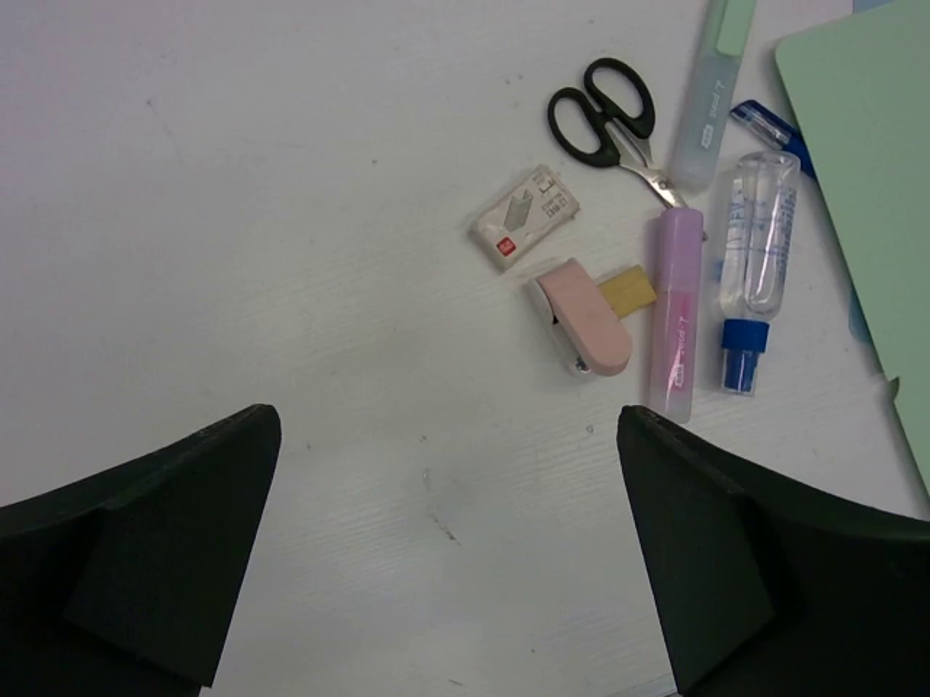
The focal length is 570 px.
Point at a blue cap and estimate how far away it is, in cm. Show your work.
Position in the image: (744, 341)
Edges: (737, 390), (747, 320)
Apparent span = √((747 − 737)² + (390 − 320)²) = 71 px
Real span ≈ 3.8 cm
Distance = focal length × real span / apparent span = 570 × 3.8 / 71 = 30.5 cm
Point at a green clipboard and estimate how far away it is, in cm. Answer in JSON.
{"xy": [853, 71], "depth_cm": 32.6}
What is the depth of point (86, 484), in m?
0.092
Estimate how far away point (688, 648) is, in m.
0.105
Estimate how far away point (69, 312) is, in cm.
29.9
